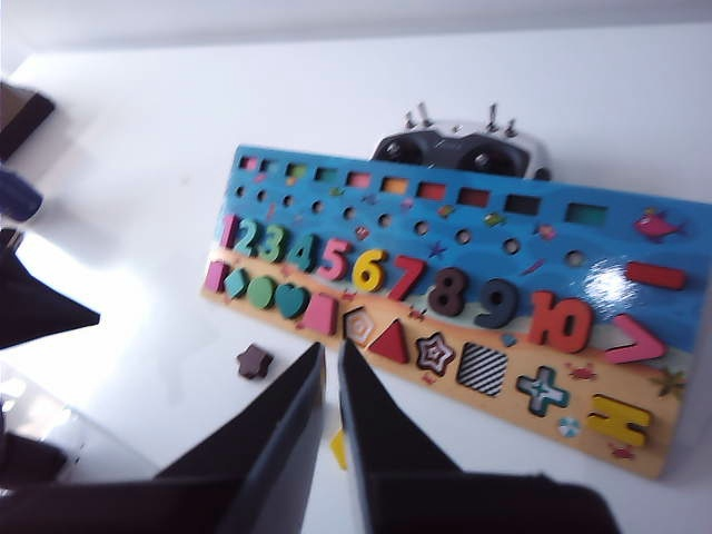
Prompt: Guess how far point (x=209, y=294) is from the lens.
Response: 53.9 cm

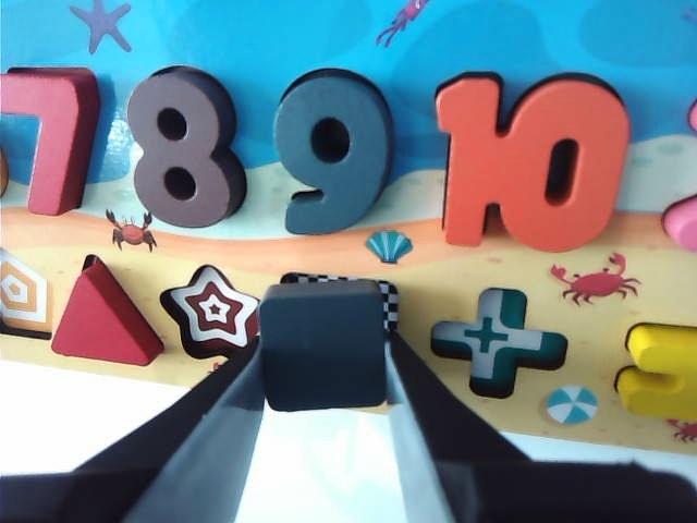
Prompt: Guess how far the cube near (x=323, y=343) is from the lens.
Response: 12.2 cm

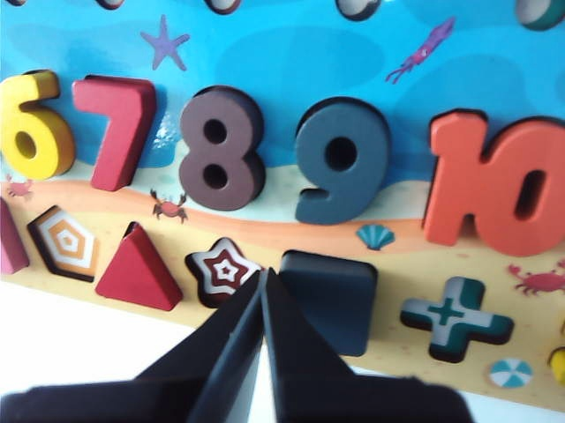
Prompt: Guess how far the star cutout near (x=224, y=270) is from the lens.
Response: 15.7 cm

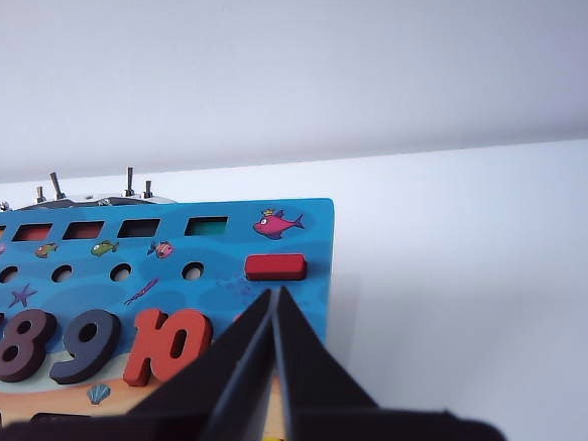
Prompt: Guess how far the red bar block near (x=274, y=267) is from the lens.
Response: 24.3 cm

